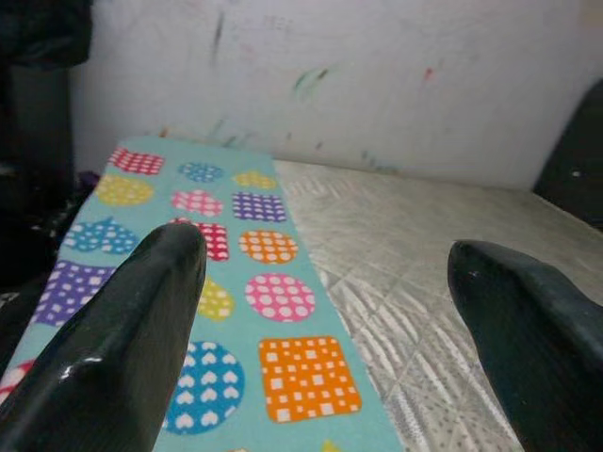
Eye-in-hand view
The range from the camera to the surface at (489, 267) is 85 millimeters.
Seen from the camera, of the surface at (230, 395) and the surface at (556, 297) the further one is the surface at (230, 395).
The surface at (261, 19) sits 1177 millimeters from the camera.
